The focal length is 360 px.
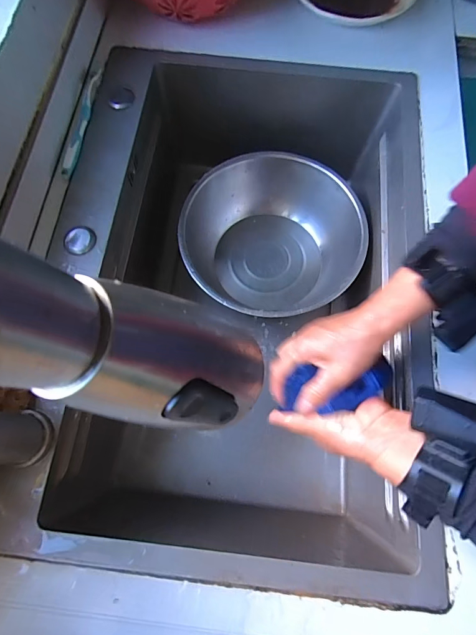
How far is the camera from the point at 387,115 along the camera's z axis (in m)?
0.55

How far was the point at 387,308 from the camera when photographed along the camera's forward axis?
1.046ft

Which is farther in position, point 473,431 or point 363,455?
point 363,455

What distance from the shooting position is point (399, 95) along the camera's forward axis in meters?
0.52

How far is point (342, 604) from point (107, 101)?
2.135ft

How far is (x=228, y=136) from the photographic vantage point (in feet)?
2.15

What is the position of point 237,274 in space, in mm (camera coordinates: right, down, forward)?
(-1, -78, 652)

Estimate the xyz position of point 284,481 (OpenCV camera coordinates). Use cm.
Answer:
(7.0, 24.7, 53.5)

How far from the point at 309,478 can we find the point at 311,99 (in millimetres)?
589

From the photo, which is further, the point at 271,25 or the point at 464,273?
the point at 271,25

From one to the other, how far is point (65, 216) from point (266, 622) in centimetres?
48.4

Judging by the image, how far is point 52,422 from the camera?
372mm

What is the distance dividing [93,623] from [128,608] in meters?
0.03

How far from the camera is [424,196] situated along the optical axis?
0.46 m

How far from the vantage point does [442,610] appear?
1.043 feet

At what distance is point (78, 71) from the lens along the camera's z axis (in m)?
0.51

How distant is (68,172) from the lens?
0.46m

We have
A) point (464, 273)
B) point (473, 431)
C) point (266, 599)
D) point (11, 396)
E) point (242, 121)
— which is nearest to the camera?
point (473, 431)

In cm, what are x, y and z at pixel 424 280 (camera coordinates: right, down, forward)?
(15.9, -3.2, 30.4)

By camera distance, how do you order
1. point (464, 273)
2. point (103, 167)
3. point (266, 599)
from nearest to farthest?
point (464, 273) → point (266, 599) → point (103, 167)

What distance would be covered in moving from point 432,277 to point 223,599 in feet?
1.11

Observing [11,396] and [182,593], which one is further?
[11,396]

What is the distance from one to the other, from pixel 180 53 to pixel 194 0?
66 millimetres
